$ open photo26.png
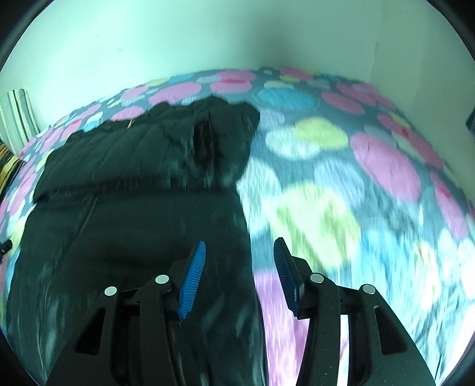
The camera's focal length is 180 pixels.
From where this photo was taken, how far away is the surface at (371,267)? 13.6 cm
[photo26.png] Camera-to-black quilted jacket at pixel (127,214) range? 16.1 cm
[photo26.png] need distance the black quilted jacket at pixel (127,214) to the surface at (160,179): 5.1 cm
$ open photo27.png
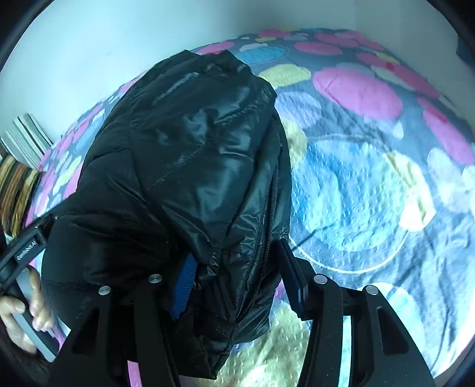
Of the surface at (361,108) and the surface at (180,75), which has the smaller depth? The surface at (180,75)
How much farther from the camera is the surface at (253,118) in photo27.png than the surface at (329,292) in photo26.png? 5.6 cm
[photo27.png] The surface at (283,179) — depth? 12.4 cm
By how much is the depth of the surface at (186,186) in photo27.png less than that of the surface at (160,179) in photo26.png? 8.5 cm
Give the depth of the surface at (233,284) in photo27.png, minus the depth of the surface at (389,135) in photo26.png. -20.8 cm
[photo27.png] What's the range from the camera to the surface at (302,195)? 14.7 cm
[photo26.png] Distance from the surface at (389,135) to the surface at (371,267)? 35.1 cm
